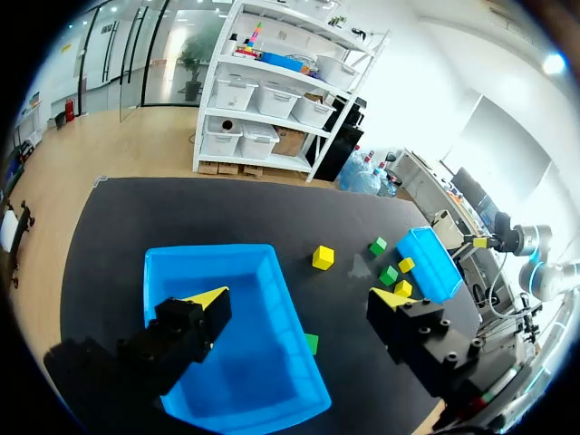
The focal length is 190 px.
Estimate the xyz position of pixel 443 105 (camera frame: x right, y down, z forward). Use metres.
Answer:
(2.419, -1.932, 2.039)

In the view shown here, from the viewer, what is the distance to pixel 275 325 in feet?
0.752

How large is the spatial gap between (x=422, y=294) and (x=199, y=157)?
5.271 feet

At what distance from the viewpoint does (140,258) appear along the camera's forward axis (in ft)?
0.711

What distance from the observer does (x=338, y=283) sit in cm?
34.3

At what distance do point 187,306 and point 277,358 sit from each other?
21.0 centimetres

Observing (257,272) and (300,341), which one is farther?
(257,272)

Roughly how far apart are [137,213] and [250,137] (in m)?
1.248

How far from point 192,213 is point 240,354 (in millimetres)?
253

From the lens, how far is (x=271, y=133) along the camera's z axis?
147.6 centimetres

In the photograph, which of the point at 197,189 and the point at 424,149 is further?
the point at 424,149

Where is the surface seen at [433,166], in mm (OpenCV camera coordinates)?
(2404, -980, 2679)

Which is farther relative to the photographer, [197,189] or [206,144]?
[206,144]

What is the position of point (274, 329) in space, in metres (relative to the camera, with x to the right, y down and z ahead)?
(-0.034, 0.148, 0.231)

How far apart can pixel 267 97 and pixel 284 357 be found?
1.451 meters

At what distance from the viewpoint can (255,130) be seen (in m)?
1.409

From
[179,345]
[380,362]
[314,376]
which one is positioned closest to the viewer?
[179,345]

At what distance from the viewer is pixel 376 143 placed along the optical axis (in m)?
2.453

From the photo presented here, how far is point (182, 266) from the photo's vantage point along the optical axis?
21.4 centimetres

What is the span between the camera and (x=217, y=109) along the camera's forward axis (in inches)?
42.24

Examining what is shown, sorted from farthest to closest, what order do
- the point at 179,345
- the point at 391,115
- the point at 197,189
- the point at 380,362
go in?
the point at 391,115
the point at 197,189
the point at 380,362
the point at 179,345

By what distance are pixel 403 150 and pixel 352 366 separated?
124.32 inches

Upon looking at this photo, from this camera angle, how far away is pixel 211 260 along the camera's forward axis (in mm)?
224
